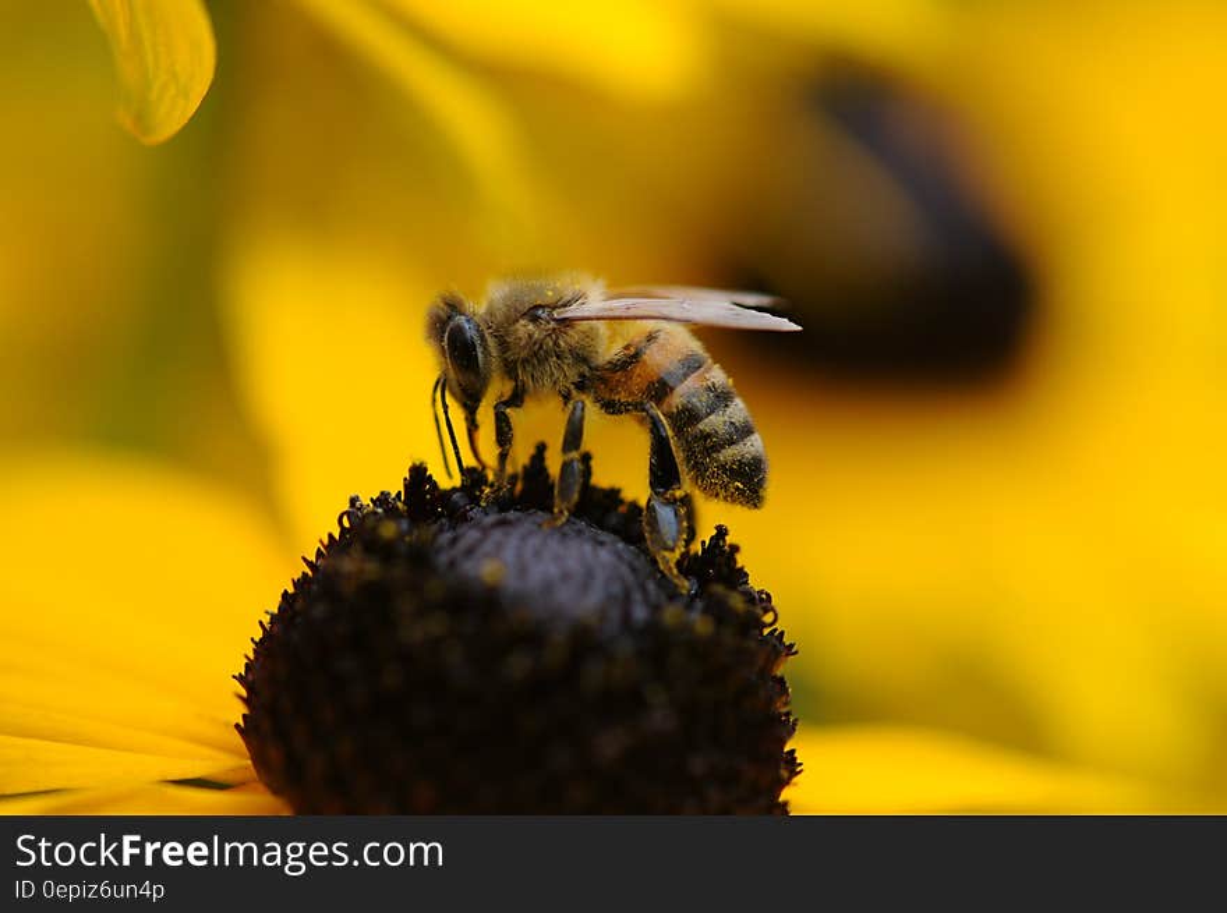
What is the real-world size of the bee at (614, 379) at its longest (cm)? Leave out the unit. 1.3
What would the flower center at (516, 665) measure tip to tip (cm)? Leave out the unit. 1.7
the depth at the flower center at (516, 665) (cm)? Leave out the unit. 8.5
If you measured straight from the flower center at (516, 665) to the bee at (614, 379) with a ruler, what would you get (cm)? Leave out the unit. 2.0
